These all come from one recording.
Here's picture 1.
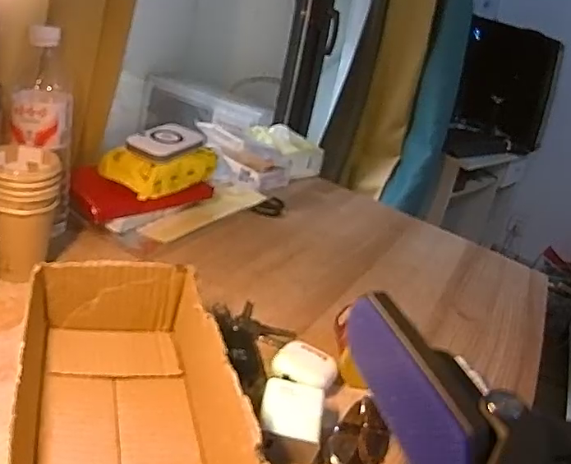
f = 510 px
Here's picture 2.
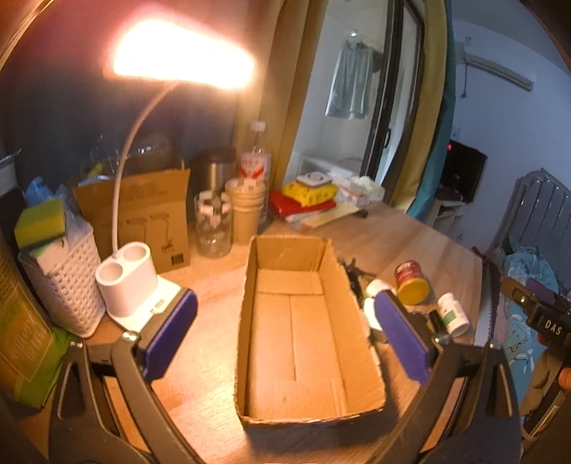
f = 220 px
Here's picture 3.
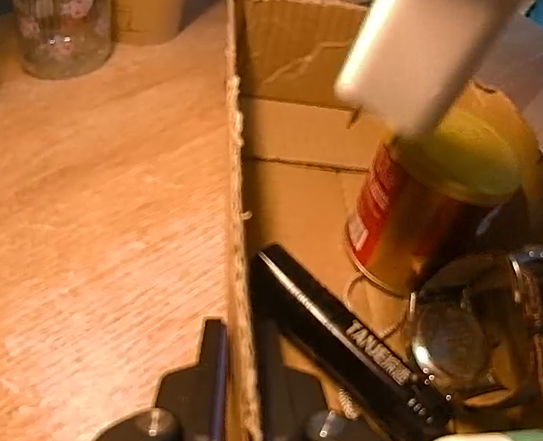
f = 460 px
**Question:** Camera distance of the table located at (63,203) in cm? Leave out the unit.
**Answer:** 18.6

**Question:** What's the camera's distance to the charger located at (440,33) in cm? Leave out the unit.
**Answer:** 8.4

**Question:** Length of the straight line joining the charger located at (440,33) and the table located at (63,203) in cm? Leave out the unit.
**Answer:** 16.7

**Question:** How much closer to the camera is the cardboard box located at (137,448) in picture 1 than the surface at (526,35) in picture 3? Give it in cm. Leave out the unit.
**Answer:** 18.3

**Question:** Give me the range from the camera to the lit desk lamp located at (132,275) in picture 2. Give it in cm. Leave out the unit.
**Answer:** 21.5

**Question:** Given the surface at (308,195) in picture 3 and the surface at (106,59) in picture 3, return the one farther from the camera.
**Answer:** surface at (106,59) in picture 3

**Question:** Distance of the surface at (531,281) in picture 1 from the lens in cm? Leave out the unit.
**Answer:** 68.6

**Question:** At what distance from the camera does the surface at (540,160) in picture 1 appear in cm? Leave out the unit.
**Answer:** 204.7

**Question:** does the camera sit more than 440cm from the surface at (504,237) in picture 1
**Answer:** No

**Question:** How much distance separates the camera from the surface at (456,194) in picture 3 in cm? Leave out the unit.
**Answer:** 14.0

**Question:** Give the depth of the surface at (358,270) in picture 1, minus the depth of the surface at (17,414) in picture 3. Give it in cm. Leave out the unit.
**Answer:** 48.9

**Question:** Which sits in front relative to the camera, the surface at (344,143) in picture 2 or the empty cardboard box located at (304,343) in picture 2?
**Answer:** empty cardboard box located at (304,343) in picture 2

